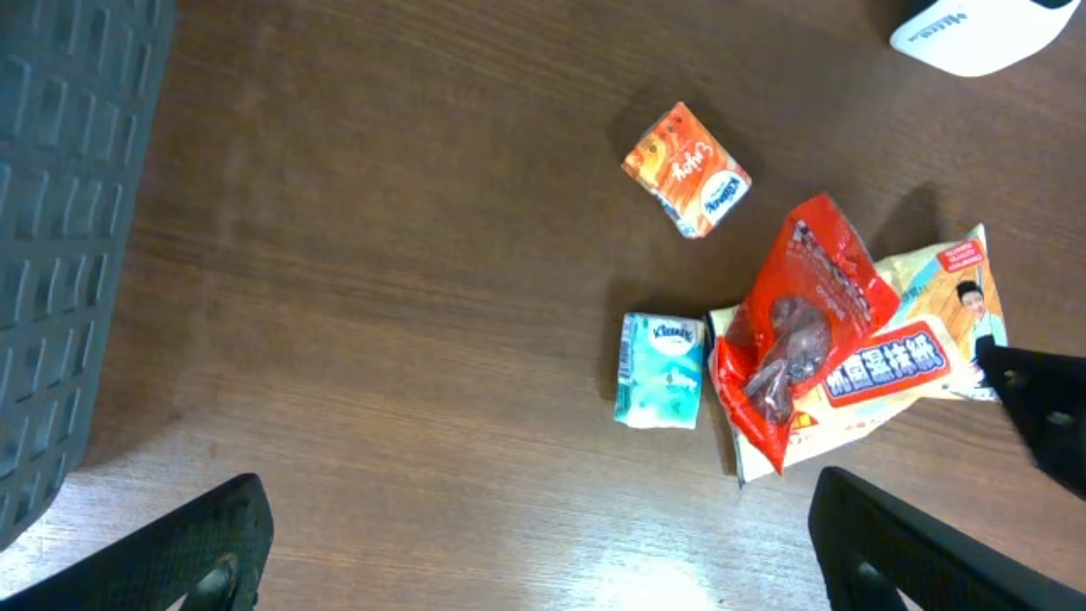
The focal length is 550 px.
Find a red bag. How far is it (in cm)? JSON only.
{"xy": [820, 302], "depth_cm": 35.0}
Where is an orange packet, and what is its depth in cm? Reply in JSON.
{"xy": [681, 163], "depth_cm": 35.7}
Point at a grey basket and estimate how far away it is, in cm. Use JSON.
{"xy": [85, 48], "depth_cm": 23.6}
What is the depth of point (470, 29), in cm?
35.2
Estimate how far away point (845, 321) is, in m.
0.36
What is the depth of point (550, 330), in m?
0.38
